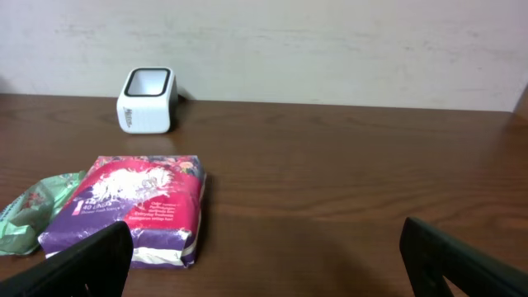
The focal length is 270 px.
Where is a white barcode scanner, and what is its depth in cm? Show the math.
Location: (149, 91)
Opposite edges: (117, 100), (170, 100)
Span in pixels = 170 - 117 = 53 px
Actual span ~ 8.8 cm
Depth = focal length * actual span / span in pixels = 270 * 8.8 / 53 = 44.8 cm
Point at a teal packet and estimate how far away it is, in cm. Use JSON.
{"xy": [28, 214], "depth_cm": 25.4}
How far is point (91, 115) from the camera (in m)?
0.535
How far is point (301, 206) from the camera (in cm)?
33.4
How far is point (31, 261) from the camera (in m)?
0.258
